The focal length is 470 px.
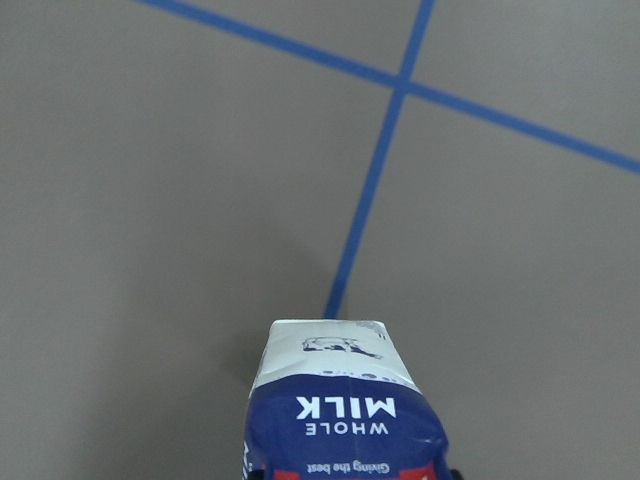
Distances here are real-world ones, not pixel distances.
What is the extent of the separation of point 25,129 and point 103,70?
2.64 inches

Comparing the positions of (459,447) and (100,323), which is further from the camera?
(459,447)

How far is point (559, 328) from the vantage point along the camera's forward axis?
0.35m

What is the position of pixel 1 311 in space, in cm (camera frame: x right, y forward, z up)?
(-22.1, 32.0, -4.8)

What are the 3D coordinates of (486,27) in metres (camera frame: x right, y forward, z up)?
(0.123, 0.343, 0.159)

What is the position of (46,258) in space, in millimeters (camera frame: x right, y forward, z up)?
(-190, 322, -11)

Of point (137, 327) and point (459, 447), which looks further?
point (459, 447)

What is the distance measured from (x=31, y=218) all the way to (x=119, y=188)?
0.207ft

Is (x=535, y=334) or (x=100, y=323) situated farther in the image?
(x=535, y=334)

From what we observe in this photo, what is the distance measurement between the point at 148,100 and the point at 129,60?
30 mm

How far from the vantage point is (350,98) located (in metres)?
0.34

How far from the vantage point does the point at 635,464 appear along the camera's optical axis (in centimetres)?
36.1

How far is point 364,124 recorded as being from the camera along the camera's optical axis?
33.8 centimetres

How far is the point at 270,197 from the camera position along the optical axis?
334 millimetres

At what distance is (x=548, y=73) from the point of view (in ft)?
1.14

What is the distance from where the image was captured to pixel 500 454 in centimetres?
35.2

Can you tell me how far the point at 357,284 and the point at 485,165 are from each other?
13.0cm

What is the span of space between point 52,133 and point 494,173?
0.32 metres

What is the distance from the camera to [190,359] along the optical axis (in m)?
0.33

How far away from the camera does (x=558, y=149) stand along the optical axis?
350mm

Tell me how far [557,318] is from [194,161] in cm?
29.4
